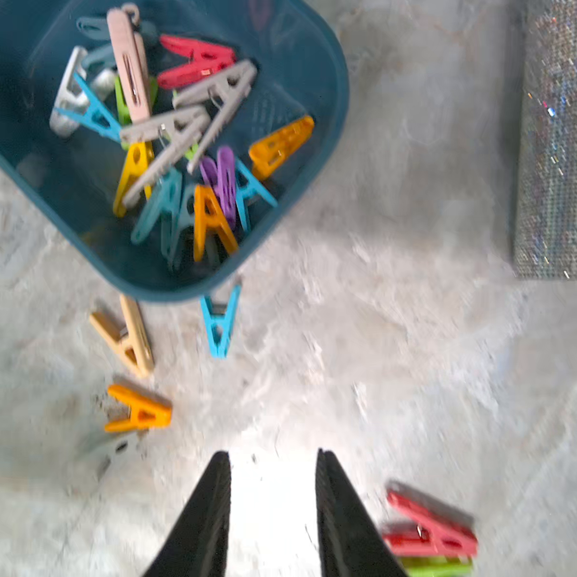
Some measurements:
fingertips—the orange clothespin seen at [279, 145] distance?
17.9 centimeters
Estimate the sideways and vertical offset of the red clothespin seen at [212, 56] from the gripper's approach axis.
3.8 centimeters left, 12.0 centimeters up
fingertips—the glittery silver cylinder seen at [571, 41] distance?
24.5 centimeters
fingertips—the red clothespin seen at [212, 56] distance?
24.0 centimeters
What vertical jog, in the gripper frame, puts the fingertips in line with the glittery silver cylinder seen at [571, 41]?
11.9 centimeters up
